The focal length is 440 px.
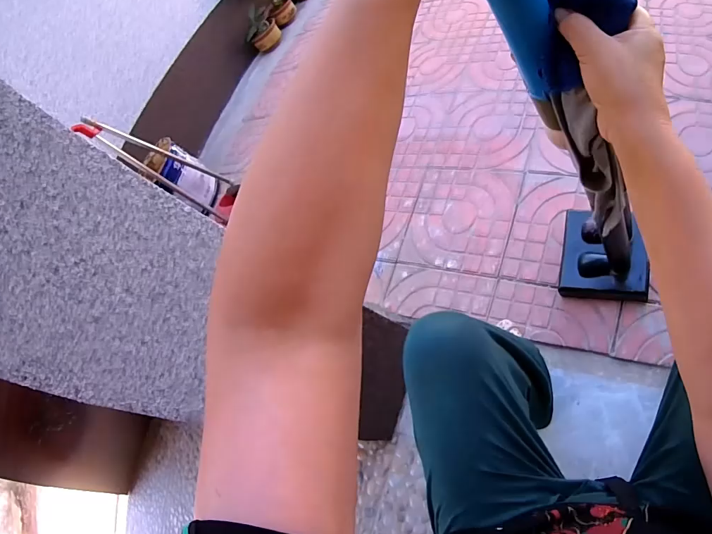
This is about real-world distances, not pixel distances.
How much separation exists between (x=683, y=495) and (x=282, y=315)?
40.9 centimetres

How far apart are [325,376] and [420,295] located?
0.89m

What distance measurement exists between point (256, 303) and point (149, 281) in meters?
0.37

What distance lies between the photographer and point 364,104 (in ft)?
0.65

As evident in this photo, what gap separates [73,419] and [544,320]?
1555 millimetres

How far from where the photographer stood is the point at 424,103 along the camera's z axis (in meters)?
1.35

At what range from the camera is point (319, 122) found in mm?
195

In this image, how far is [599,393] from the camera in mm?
748

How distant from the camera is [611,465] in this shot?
0.68 m

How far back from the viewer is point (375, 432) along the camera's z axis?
997mm

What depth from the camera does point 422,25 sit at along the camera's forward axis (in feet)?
5.03

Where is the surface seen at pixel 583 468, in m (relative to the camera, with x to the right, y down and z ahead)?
(0.434, 0.411, 0.711)

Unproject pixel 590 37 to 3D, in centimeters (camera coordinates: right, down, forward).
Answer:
(14.9, -16.1, 23.5)

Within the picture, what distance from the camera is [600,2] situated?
0.739 feet

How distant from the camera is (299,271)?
202 millimetres

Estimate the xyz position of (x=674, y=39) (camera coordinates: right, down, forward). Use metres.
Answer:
(0.903, -0.720, 0.910)
